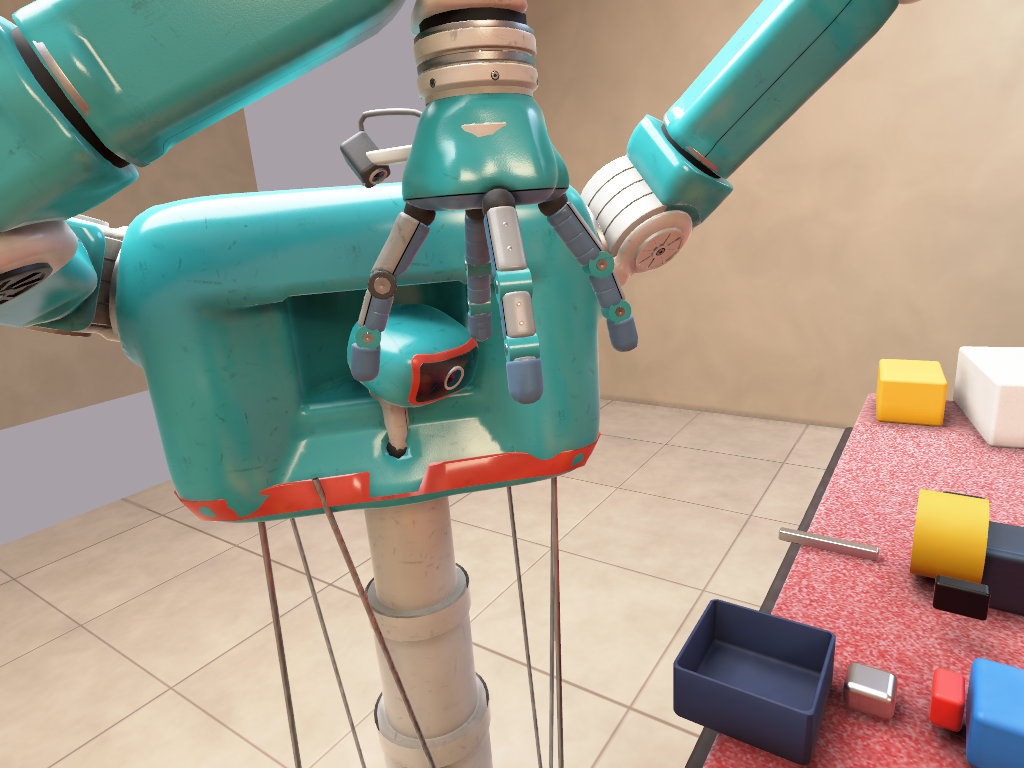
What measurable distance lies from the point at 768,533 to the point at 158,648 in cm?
221.0

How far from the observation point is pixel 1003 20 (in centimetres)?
268.5

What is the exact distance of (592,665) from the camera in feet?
6.09

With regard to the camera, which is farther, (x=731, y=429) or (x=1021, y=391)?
(x=731, y=429)

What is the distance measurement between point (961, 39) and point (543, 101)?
7.011 ft

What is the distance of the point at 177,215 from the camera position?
0.52 metres

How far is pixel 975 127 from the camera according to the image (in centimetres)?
282.8

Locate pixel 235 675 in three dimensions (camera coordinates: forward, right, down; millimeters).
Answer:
(1924, -835, 881)

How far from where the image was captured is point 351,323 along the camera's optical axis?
675mm

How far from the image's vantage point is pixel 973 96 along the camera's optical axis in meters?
2.80

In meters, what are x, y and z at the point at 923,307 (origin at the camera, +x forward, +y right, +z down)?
(3.118, 2.015, -0.375)

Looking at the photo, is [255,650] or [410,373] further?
[255,650]

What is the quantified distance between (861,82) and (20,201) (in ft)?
11.78

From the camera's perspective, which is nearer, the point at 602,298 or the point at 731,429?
the point at 602,298

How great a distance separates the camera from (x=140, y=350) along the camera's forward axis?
0.54 m

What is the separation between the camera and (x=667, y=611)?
2.07m

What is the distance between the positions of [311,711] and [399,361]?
160.6cm

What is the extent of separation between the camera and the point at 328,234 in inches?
20.87

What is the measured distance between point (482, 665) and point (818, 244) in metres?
2.69

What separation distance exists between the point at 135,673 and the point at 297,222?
79.62 inches

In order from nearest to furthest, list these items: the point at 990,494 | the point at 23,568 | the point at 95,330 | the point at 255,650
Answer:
the point at 95,330
the point at 990,494
the point at 255,650
the point at 23,568

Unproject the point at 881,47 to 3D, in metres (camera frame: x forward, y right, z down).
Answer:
(2.941, 1.706, -1.554)

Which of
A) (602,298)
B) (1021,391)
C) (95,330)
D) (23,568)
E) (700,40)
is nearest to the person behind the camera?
(602,298)
